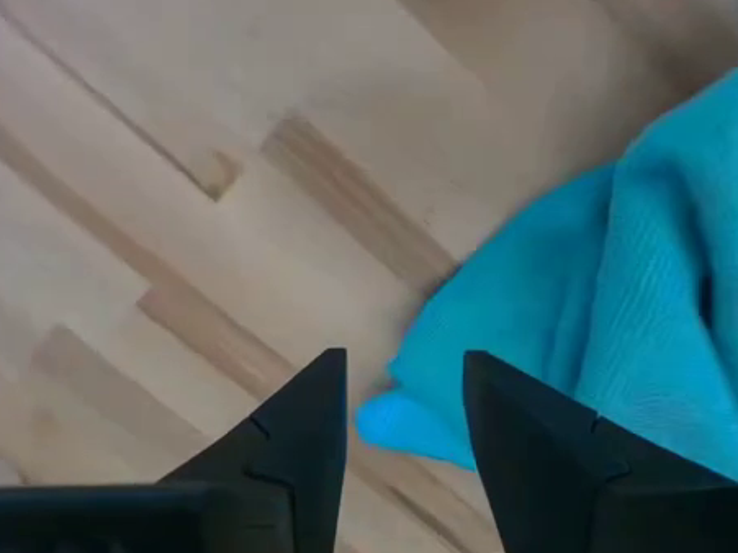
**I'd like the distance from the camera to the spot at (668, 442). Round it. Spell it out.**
fifteen centimetres

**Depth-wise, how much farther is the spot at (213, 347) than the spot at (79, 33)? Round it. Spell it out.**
four centimetres

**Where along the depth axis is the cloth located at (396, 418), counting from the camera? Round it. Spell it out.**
nineteen centimetres

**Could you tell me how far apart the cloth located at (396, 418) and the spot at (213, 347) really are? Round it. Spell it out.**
eight centimetres

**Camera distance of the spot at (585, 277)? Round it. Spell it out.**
sixteen centimetres

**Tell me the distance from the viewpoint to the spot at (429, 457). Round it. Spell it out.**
twenty centimetres

